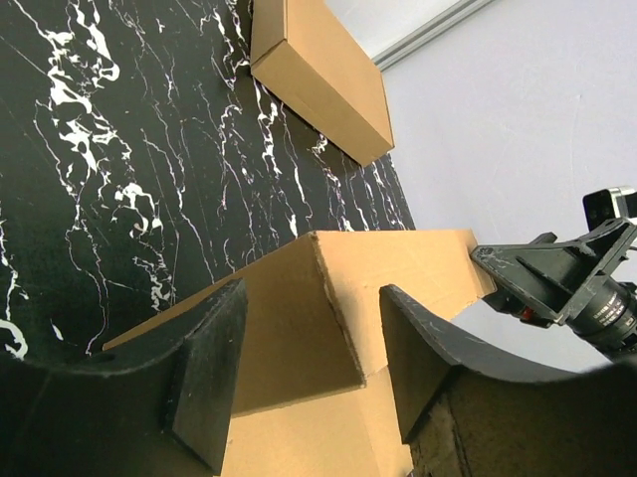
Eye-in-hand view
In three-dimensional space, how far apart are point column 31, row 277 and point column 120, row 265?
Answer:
5.5 centimetres
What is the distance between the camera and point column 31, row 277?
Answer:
22.7 centimetres
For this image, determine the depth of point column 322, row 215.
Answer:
50.9 centimetres
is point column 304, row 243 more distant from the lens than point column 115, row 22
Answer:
no
